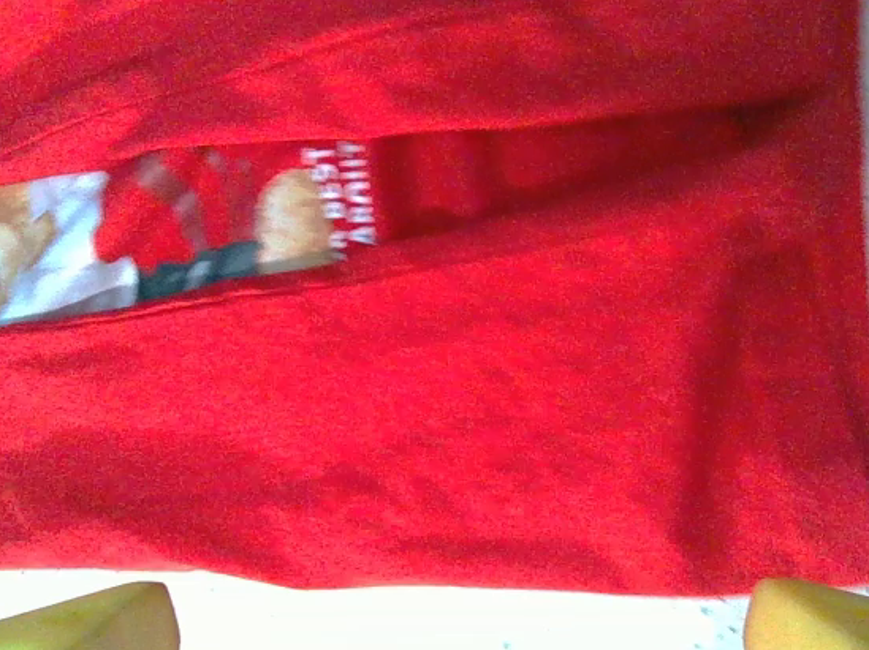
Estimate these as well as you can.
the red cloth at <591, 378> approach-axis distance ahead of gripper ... 8.7 centimetres
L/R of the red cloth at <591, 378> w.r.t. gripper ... right
